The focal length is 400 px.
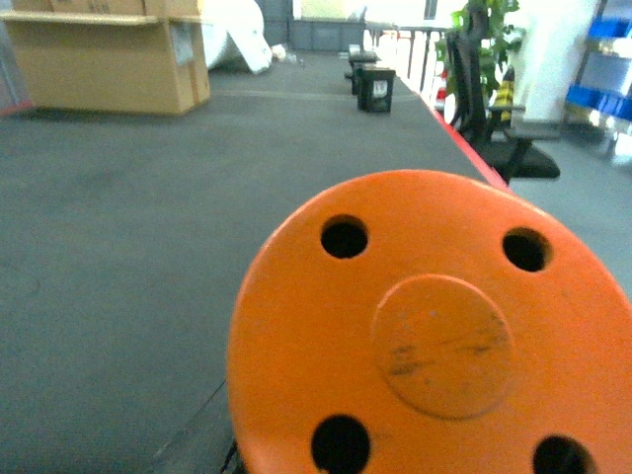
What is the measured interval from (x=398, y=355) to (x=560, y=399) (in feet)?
0.085

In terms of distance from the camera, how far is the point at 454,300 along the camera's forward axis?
0.226ft

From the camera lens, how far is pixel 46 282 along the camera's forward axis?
47.1cm

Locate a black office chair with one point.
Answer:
(515, 158)

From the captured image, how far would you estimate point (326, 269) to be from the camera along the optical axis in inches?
2.90

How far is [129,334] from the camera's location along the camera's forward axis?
40.3 cm

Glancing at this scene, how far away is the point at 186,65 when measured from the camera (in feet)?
3.841

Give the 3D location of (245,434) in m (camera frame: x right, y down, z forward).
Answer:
(-0.013, 0.030, 0.064)

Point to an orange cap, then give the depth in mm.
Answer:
[434,331], 68 mm

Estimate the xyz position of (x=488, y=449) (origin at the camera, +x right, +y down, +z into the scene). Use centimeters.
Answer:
(2.5, 3.1, 6.1)

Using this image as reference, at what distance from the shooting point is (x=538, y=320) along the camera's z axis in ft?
0.221

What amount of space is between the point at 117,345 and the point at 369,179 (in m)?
0.393

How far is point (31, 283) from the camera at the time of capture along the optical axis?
0.468 metres

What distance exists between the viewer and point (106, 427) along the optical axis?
12.59 inches

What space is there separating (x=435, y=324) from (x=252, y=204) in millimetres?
624

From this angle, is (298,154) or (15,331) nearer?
(15,331)

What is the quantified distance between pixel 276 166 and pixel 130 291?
44.9cm

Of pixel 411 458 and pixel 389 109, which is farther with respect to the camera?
pixel 389 109
